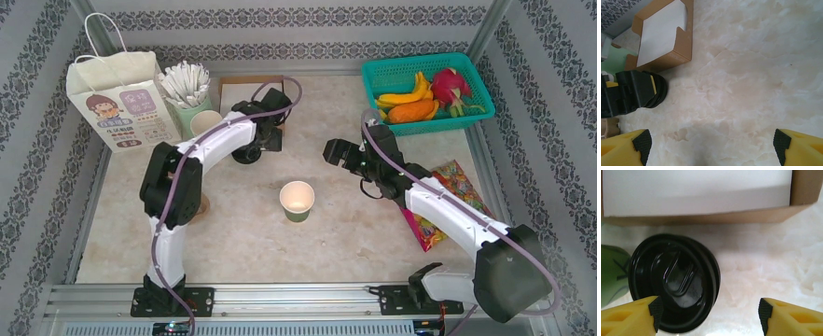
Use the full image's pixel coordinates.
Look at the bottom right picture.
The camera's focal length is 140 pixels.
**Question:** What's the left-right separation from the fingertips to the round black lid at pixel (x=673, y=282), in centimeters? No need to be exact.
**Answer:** 4 cm to the left

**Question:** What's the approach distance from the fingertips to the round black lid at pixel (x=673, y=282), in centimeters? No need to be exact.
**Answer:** 5 cm

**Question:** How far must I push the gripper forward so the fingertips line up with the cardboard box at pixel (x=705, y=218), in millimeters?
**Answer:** 55 mm

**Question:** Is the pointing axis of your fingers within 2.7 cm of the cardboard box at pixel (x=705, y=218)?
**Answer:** No

